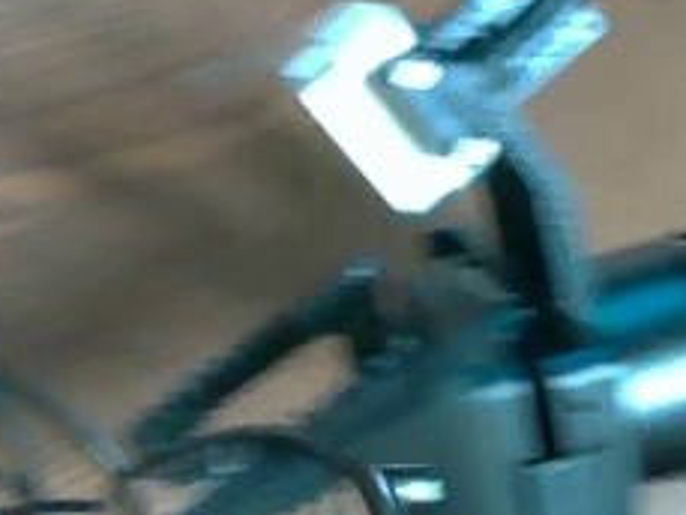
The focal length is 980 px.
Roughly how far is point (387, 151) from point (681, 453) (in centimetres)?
9.3

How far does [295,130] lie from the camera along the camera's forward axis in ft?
1.659

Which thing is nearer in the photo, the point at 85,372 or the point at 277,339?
the point at 277,339

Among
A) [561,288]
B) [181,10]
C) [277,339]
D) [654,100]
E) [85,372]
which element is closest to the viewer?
[561,288]

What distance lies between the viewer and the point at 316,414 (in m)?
0.189

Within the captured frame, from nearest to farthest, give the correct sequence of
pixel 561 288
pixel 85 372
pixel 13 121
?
pixel 561 288 < pixel 85 372 < pixel 13 121

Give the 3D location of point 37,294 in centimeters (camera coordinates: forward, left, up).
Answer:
(39.1, 11.9, -1.5)

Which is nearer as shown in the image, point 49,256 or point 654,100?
point 49,256

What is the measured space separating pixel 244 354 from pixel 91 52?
0.850 feet

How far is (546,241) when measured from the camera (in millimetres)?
205

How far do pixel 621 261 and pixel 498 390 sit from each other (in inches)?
2.27

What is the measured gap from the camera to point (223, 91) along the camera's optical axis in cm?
49.3

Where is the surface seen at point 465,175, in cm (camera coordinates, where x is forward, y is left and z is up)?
(19.4, -2.5, 1.6)

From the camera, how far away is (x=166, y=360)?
404 mm

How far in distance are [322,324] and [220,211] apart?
21.4 cm

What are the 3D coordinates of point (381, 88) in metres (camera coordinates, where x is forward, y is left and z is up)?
(0.189, -0.008, 0.032)

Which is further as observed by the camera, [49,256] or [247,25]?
[247,25]

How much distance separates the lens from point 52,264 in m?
0.400

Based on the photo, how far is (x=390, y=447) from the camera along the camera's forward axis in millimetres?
181

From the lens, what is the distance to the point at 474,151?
193mm

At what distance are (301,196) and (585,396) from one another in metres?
0.313

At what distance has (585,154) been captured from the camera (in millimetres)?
629

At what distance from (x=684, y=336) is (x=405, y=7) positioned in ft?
1.437
